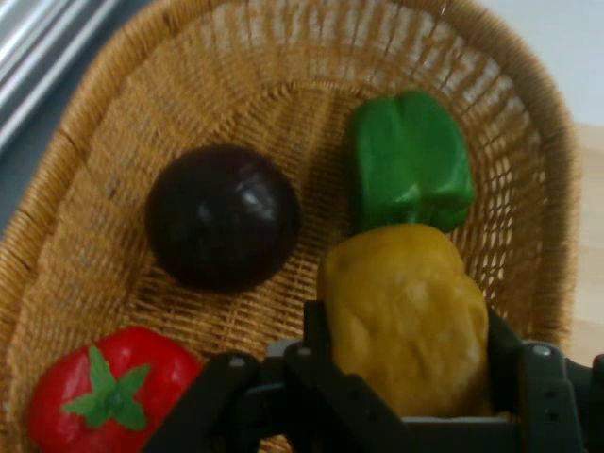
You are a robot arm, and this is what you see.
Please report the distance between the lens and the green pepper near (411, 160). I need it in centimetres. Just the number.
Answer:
29.7
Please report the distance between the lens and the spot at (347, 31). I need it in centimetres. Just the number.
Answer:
37.7
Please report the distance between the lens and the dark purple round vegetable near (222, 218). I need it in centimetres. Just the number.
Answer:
26.9
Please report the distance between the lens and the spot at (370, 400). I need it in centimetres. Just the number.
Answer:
10.8
